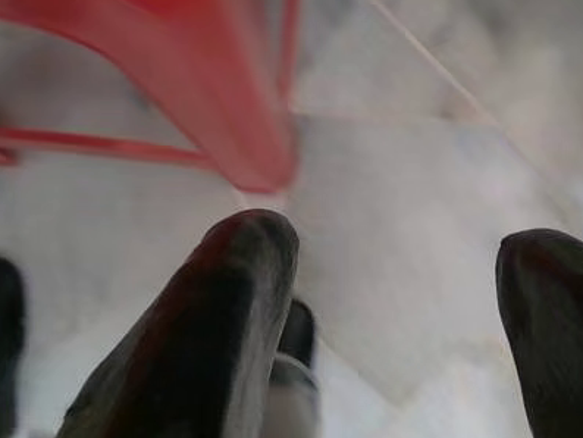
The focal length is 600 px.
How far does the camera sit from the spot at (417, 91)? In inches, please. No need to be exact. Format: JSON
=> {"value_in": 26}
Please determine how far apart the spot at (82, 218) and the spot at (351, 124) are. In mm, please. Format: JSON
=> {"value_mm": 305}
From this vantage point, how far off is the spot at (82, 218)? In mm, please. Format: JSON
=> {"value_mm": 655}
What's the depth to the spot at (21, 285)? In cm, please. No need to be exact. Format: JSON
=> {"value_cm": 65}
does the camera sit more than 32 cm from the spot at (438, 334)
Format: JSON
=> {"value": true}
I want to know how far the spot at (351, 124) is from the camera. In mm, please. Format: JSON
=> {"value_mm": 657}
